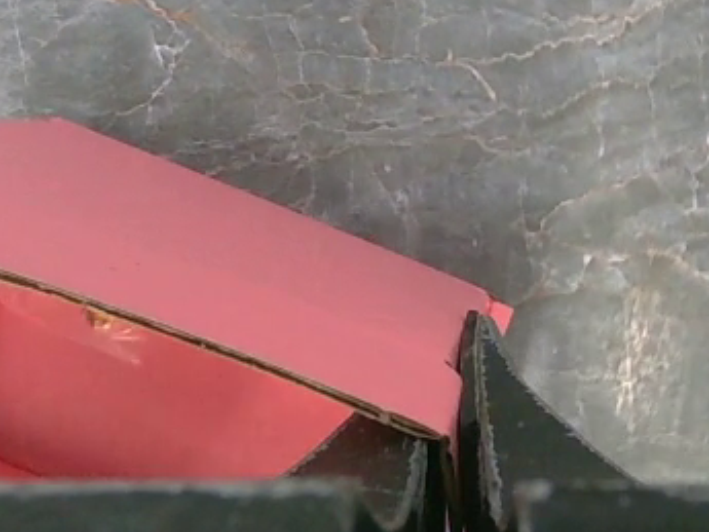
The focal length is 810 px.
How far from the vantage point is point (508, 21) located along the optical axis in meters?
0.204

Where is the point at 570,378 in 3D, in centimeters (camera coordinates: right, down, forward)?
(5.7, 3.0, 20.8)

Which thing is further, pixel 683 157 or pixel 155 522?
pixel 683 157

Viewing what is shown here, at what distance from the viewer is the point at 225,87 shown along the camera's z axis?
0.222m

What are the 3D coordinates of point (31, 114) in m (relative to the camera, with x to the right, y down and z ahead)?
(-0.088, -0.042, 0.234)

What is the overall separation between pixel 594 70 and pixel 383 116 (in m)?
0.057

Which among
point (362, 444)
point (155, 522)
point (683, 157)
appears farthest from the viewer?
point (683, 157)

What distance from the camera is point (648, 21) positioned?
0.196m

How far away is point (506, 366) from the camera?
11.5cm

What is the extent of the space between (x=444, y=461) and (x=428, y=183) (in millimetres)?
123

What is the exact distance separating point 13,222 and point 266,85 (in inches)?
3.95

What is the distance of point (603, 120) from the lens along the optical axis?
20.1 cm

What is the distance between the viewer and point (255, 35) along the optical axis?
0.219 metres

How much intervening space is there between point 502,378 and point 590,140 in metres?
0.111

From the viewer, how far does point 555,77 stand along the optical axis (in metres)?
0.202

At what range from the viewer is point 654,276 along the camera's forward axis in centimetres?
20.1

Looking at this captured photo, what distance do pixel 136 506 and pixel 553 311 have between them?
18.2 centimetres

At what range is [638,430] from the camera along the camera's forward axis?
20.5cm

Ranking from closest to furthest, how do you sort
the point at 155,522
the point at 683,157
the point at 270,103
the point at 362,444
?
the point at 155,522 → the point at 362,444 → the point at 683,157 → the point at 270,103

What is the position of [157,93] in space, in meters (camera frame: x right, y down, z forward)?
(-0.053, -0.047, 0.226)

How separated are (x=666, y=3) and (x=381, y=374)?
0.140 meters

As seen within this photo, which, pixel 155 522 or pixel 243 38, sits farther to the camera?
pixel 243 38

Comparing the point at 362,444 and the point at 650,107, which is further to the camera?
the point at 650,107
